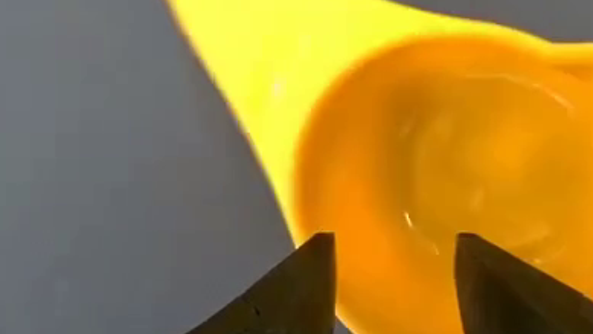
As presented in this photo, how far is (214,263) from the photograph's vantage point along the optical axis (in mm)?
125

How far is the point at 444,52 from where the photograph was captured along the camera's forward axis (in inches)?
4.27

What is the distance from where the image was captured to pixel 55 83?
5.08 inches

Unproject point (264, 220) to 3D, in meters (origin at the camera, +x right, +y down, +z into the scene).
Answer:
(-0.008, 0.013, 0.127)

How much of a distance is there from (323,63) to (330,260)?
0.043m

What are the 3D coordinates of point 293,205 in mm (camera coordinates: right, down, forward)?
(0, 8, 110)

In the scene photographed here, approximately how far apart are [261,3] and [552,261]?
3.69 inches

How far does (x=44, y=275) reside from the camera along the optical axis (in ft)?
0.406

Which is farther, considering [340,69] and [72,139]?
[72,139]

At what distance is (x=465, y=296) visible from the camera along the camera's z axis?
0.307ft

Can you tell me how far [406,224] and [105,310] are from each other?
7.5cm

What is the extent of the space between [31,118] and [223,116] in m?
0.046

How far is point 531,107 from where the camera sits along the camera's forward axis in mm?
115

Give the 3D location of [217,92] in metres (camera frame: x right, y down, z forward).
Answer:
(-0.020, -0.019, 0.130)

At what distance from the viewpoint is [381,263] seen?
0.117 meters

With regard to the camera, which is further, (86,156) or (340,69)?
(86,156)

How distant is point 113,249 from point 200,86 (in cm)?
4.5

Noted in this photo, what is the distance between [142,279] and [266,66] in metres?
0.059

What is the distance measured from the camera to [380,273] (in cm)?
11.6

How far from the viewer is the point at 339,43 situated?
0.353 ft
